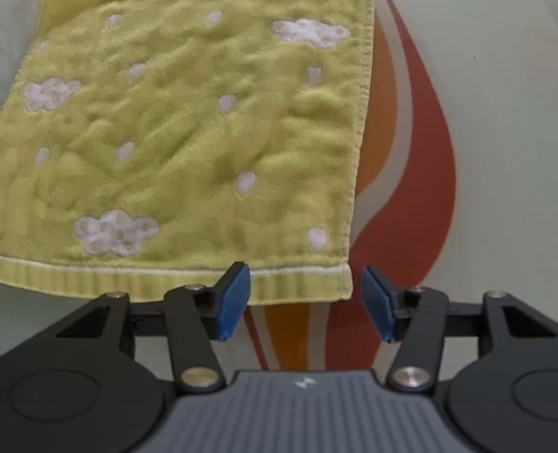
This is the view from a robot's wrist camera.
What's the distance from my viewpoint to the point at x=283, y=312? 0.181 m
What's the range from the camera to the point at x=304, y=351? 0.177 m
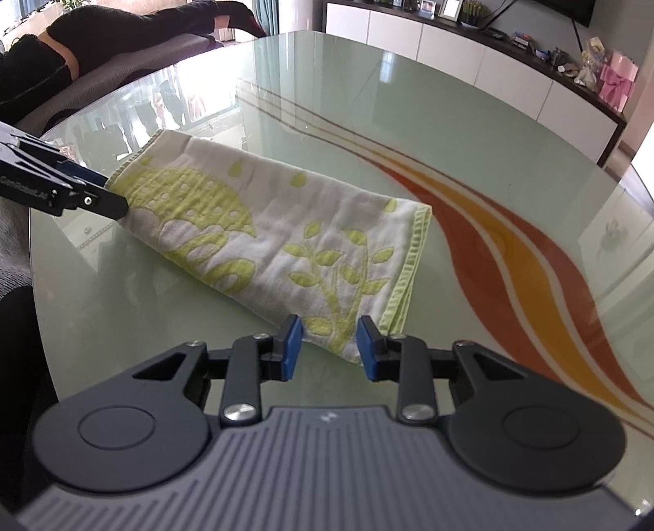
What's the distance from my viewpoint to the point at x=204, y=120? 0.348 m
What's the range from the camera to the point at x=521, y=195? 0.289 m
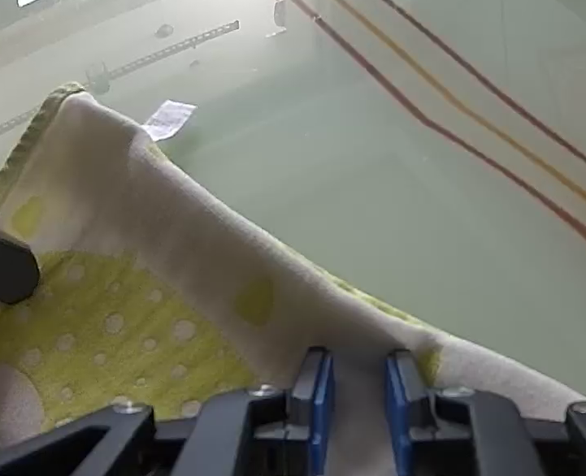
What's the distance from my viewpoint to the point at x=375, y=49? 0.288 m
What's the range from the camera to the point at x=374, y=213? 0.231 m
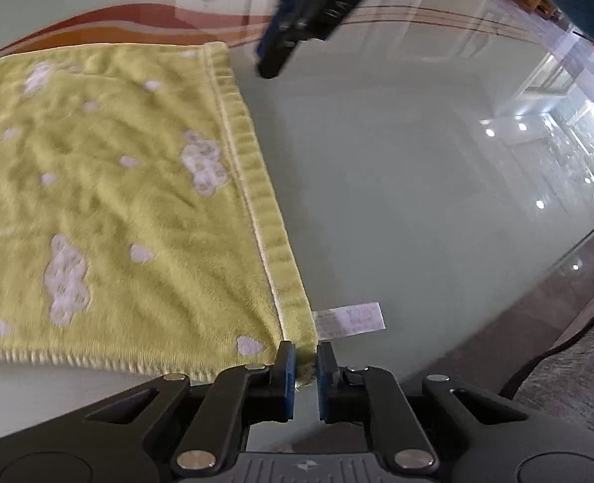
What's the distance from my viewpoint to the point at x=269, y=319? 0.165 m
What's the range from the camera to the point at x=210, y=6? 0.294 m
